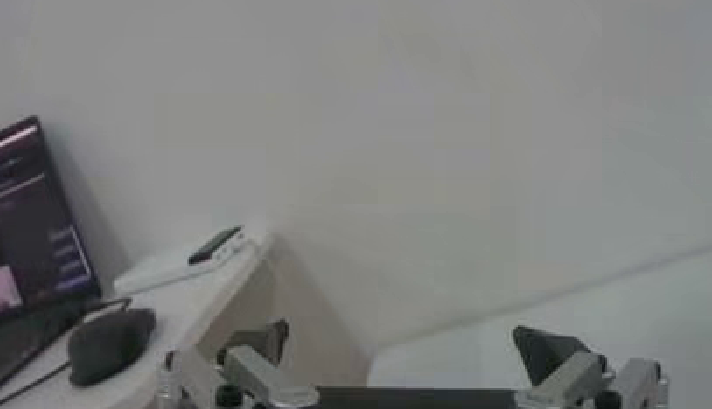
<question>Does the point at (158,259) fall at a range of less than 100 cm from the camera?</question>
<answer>yes</answer>
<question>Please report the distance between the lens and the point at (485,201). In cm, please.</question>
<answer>About 67.8 cm from the camera.</answer>
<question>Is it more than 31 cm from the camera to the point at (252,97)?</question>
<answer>yes</answer>
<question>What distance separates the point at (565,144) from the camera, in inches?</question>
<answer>Its depth is about 25.1 in.</answer>
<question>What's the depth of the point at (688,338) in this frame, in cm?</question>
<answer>Looks like 52.6 cm.</answer>
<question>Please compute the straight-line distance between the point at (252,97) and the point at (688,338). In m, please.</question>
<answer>They're about 0.537 m apart.</answer>
